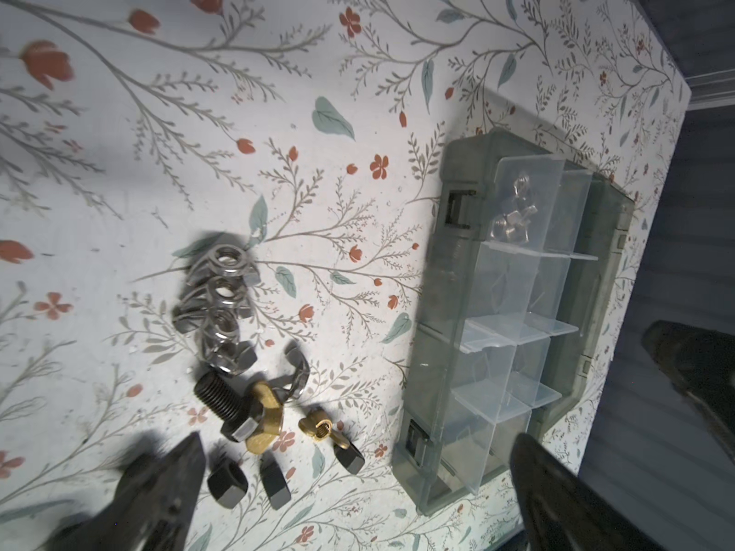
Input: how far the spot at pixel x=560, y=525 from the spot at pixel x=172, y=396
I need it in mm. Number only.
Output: 189
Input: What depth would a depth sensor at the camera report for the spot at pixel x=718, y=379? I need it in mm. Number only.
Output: 114
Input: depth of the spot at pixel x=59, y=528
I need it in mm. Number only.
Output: 158
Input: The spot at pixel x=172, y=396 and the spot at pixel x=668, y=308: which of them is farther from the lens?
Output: spot at pixel x=668, y=308
